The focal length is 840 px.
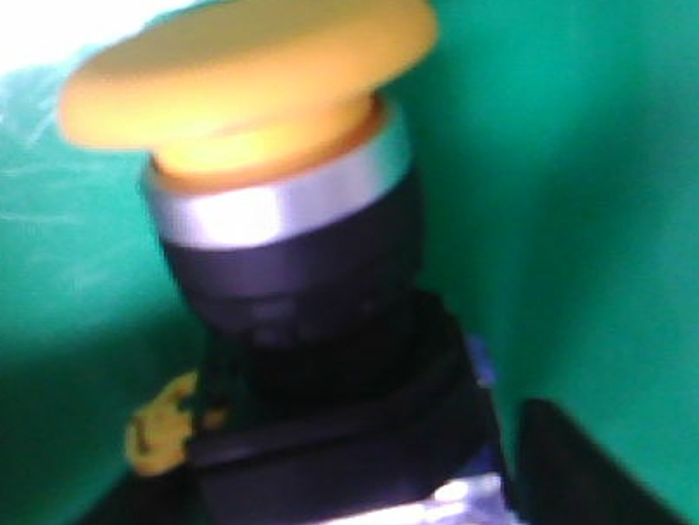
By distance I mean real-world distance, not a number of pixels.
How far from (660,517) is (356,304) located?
0.039 meters

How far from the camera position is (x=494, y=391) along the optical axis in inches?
5.06

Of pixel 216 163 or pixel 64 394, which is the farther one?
pixel 64 394

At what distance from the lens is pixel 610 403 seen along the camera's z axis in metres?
0.131

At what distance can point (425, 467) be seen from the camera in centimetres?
9.3

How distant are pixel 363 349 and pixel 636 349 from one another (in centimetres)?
5.6

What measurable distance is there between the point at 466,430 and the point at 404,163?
0.031 m

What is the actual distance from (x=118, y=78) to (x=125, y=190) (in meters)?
0.034

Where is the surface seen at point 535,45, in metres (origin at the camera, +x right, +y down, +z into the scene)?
(0.024, -0.028, 0.109)

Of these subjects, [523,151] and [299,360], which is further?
[523,151]

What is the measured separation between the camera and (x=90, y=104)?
0.081 m

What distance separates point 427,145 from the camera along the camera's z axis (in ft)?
0.372

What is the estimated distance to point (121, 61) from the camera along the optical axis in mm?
84

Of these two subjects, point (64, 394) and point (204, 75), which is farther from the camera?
point (64, 394)

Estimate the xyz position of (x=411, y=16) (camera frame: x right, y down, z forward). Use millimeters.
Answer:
(6, -24, 84)

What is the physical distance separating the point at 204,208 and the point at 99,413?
2.14 inches

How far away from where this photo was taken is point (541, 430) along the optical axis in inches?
4.37

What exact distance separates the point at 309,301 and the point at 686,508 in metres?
0.043

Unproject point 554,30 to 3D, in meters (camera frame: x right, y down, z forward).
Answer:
(0.027, -0.030, 0.108)

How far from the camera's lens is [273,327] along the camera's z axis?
0.088 metres

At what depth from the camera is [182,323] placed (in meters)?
0.120
